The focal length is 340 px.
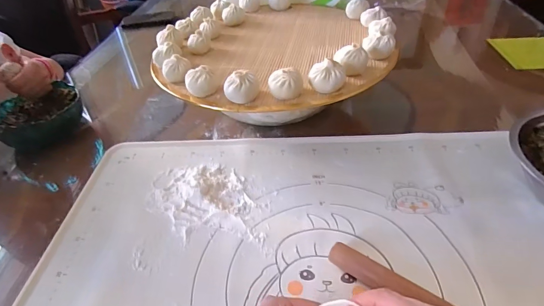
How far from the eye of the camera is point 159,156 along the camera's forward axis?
0.559 m

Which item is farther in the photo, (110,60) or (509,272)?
(110,60)

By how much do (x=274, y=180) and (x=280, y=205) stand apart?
0.048 metres

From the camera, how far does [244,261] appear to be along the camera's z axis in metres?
0.407

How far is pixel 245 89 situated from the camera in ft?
1.408

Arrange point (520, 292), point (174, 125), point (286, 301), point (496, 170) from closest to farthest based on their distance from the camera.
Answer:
1. point (286, 301)
2. point (520, 292)
3. point (496, 170)
4. point (174, 125)

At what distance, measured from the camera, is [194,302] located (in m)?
0.375

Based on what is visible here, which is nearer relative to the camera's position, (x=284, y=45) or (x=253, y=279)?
(x=253, y=279)

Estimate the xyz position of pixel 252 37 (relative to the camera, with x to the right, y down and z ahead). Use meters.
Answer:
(-0.036, -0.203, 0.595)

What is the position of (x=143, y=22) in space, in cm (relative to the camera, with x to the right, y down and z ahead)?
(-38.3, -39.1, 99.3)

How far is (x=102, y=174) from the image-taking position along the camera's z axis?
53.2 centimetres

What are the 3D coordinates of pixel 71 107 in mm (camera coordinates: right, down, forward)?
(-347, -79, 575)

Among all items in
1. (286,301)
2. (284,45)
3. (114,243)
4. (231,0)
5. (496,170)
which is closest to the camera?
(286,301)

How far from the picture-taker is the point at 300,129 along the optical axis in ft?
1.934

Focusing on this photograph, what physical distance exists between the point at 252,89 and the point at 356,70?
0.493 ft

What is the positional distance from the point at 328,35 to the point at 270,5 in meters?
0.169

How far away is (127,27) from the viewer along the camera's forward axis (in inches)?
38.13

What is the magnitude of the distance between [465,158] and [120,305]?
0.499 meters

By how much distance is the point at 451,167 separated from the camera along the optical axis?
501 millimetres

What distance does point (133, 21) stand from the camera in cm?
99.5

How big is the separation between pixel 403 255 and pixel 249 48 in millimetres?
381

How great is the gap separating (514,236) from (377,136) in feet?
0.744

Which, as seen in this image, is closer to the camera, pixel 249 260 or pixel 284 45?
pixel 249 260
